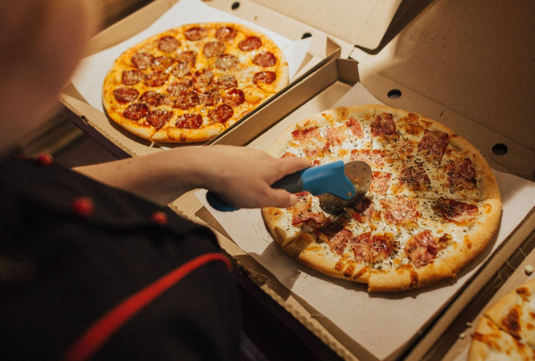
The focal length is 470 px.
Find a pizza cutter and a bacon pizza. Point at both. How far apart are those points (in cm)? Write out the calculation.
Pizza cutter: pixel (321, 185), depth ≈ 53.3 cm
Bacon pizza: pixel (397, 204), depth ≈ 62.9 cm
Offset across the image ≈ 11.5 cm
Depth offset = 62.9 - 53.3 = 9.6 cm
Distance = sqrt(offset across the image^2 + depth offset^2) = sqrt(11.5^2 + 9.6^2) = 15.0 cm
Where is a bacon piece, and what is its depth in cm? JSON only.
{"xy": [455, 210], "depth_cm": 60.7}
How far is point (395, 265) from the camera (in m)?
0.578
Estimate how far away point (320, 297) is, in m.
0.574
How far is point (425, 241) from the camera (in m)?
0.588
